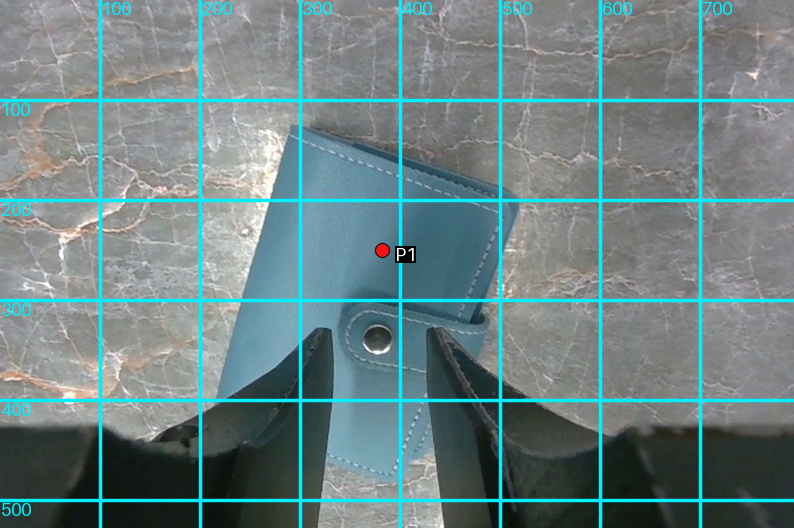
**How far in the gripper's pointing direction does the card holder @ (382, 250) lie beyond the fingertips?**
Approx. 1.0 in.

